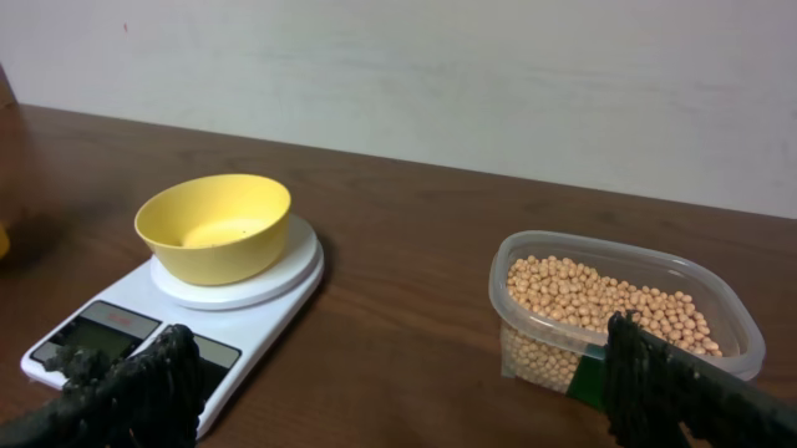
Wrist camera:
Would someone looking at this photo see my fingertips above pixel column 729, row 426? Yes.
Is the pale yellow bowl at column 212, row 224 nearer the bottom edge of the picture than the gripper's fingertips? No.
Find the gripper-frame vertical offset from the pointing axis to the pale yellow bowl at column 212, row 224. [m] 0.08 m down.
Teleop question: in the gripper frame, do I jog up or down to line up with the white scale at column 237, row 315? Down.
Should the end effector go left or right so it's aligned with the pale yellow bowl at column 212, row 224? Left.
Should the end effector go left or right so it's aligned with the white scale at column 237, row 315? Left.
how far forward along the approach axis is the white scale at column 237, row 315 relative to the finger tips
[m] 0.18 m.
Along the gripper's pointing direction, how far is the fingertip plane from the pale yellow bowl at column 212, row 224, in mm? 260 mm.
